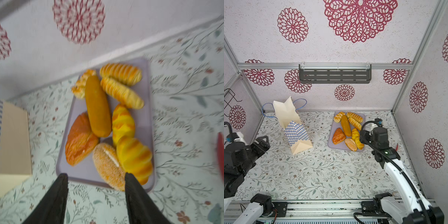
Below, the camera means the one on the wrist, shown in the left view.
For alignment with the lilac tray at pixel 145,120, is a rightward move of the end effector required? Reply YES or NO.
YES

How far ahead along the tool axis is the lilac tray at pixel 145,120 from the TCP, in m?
About 0.220 m, forward only.

